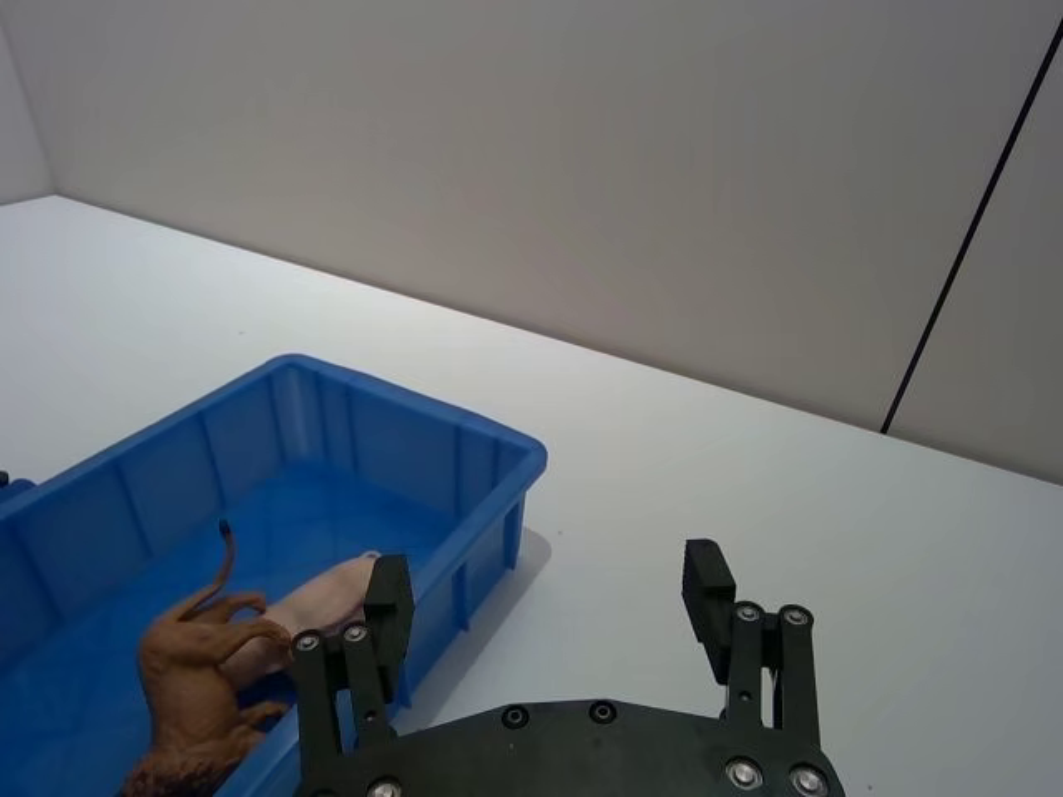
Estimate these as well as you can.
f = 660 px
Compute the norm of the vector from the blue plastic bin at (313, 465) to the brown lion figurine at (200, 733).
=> 19.4 cm
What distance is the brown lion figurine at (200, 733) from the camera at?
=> 22.9 cm
